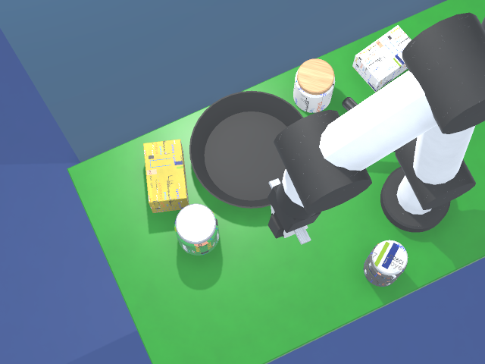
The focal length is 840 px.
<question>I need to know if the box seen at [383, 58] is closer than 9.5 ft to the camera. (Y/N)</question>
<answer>Y</answer>
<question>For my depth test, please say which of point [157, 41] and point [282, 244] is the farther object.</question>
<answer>point [157, 41]</answer>
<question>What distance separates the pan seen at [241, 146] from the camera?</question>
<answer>5.5 ft</answer>
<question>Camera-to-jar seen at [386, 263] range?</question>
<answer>4.9 ft</answer>
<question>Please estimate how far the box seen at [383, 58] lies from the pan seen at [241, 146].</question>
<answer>1.1 ft</answer>
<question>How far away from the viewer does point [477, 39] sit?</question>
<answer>3.2 ft</answer>
